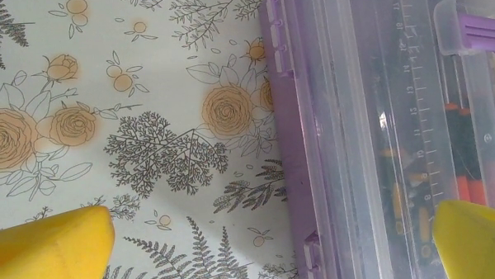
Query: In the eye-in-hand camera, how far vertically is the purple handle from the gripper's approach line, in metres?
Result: Up 0.028 m.
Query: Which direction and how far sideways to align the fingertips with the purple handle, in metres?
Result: Right 0.120 m.
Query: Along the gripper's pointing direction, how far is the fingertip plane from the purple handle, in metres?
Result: 0.106 m.
